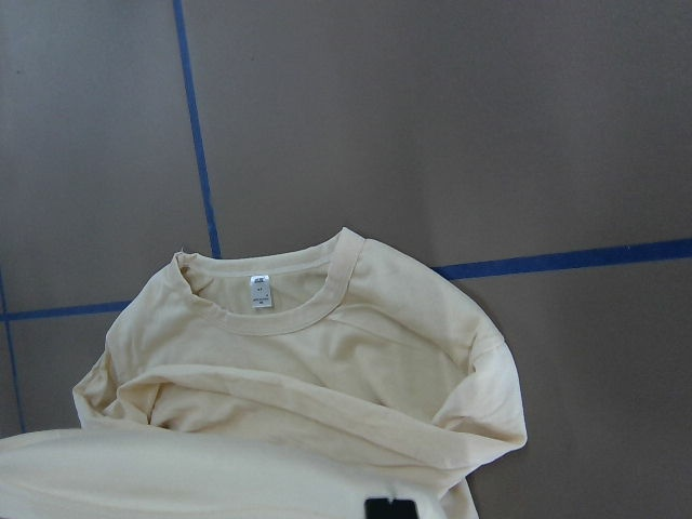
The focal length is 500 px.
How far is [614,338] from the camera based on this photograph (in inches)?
11.15

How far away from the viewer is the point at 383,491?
199mm

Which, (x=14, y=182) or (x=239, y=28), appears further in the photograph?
(x=14, y=182)

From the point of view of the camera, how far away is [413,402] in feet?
1.132

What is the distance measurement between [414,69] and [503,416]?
0.228m

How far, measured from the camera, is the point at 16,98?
0.591 m

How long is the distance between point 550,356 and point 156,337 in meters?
0.356

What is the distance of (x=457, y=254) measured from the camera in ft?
1.073

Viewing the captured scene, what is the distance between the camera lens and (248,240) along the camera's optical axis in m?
0.421

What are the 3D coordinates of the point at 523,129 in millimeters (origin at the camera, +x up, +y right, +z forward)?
(77, 106, 300)

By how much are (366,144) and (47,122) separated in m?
0.414

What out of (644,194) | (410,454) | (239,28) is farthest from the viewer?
(239,28)

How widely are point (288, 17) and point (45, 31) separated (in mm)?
338

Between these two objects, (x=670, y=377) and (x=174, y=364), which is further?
(x=174, y=364)

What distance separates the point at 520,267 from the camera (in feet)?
1.006

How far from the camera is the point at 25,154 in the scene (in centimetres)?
59.0

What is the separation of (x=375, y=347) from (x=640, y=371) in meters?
0.165

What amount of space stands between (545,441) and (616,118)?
0.194m

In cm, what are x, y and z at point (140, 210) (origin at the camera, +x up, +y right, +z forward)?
(4.7, -20.3, 48.9)

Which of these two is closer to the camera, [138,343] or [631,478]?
[631,478]

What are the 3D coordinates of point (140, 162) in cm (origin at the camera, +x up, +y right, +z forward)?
(9.2, -20.0, 48.4)

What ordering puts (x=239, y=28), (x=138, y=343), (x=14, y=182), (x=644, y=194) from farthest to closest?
(x=14, y=182) > (x=138, y=343) > (x=239, y=28) > (x=644, y=194)

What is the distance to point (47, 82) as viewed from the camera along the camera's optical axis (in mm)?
555
